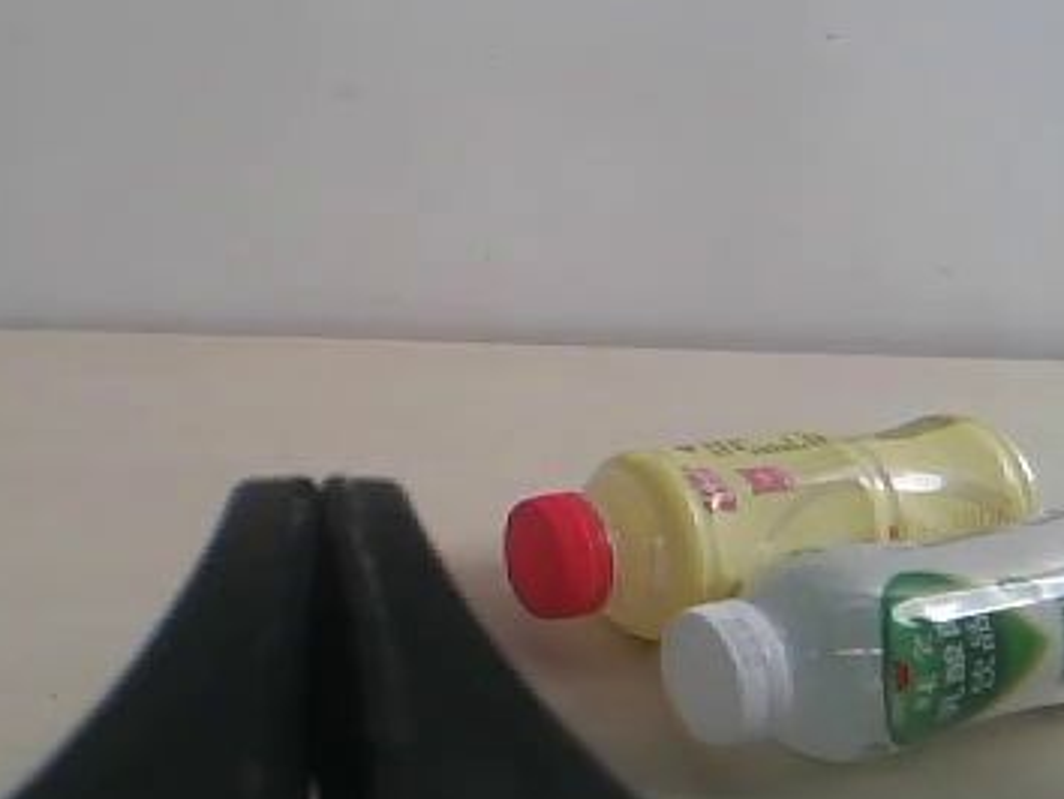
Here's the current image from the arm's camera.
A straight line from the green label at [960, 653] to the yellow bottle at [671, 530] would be 90 millimetres long.
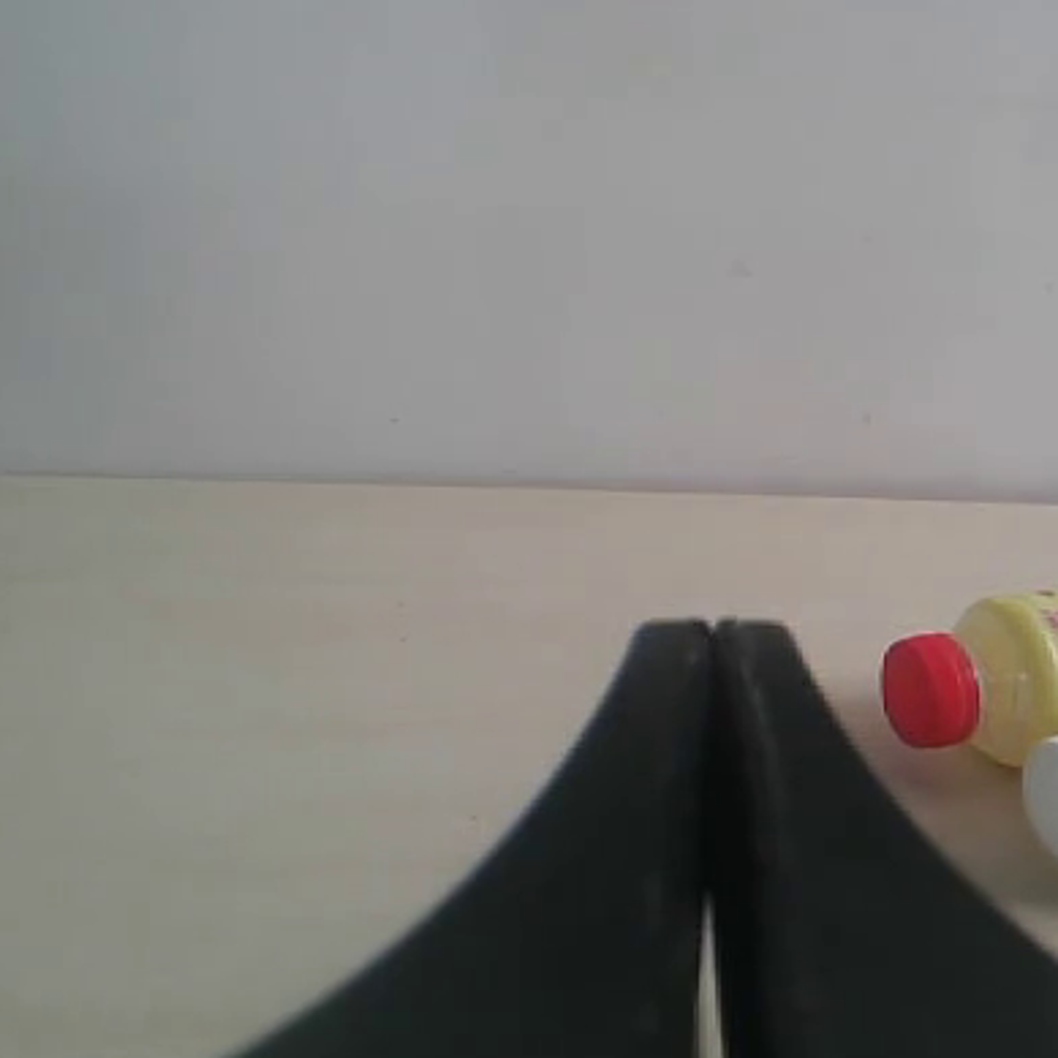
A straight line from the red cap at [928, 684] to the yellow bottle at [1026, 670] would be 36 millimetres long.
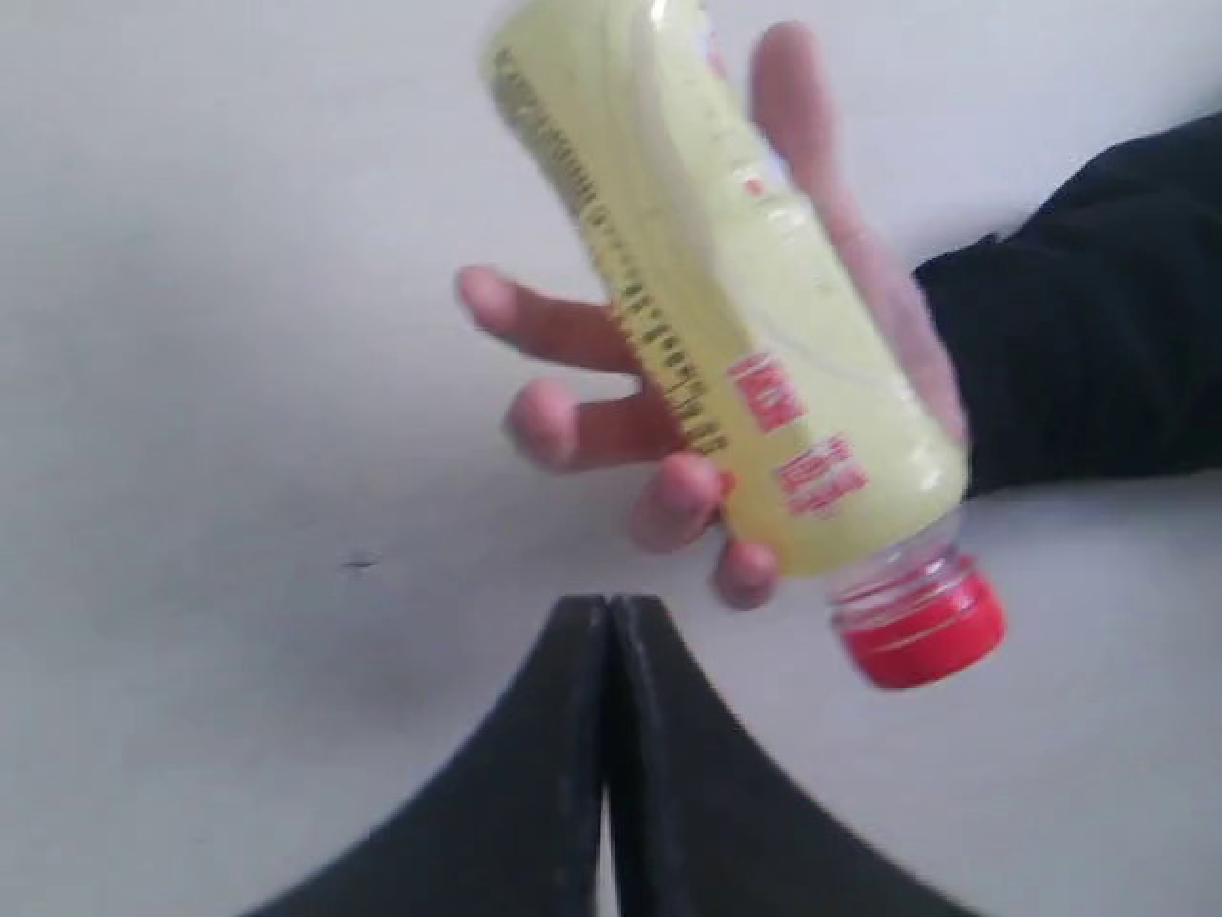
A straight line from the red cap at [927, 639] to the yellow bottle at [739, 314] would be 71 millimetres long.
